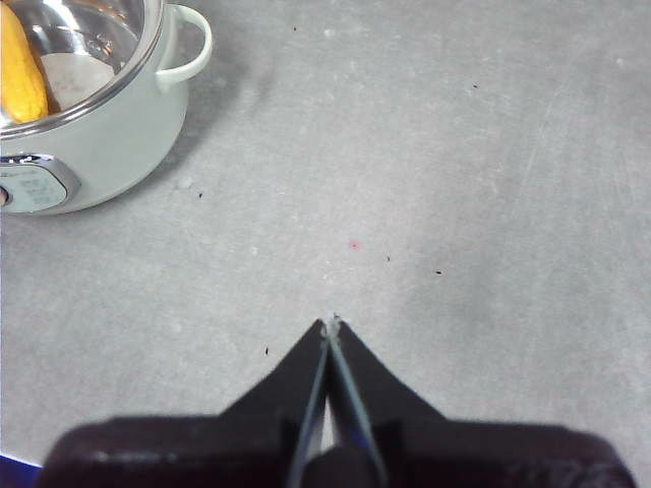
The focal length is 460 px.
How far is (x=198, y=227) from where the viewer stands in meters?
0.44

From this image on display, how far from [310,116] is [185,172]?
149 mm

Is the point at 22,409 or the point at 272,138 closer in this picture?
the point at 22,409

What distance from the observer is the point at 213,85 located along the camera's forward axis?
0.50 m

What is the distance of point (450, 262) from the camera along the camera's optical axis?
18.65 inches

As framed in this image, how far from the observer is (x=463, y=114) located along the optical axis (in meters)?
0.54

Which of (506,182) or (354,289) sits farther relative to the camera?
(506,182)

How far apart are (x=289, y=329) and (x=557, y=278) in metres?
0.29

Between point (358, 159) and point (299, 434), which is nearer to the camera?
point (299, 434)

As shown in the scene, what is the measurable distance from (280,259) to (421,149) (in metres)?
0.21

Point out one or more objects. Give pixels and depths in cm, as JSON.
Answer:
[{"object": "pot", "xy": [112, 141], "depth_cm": 35.7}, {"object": "corn", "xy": [19, 66], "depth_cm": 36.2}]

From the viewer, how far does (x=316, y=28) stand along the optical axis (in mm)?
552

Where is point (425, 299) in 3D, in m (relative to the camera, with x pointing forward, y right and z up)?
(0.455, 0.091, -0.057)

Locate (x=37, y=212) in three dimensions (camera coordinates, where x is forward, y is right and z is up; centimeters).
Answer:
(38.4, -24.7, 2.5)

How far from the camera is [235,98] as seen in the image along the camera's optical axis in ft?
1.64

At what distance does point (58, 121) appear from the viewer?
31.3cm

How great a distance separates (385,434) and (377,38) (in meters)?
0.57

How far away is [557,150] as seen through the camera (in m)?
0.55
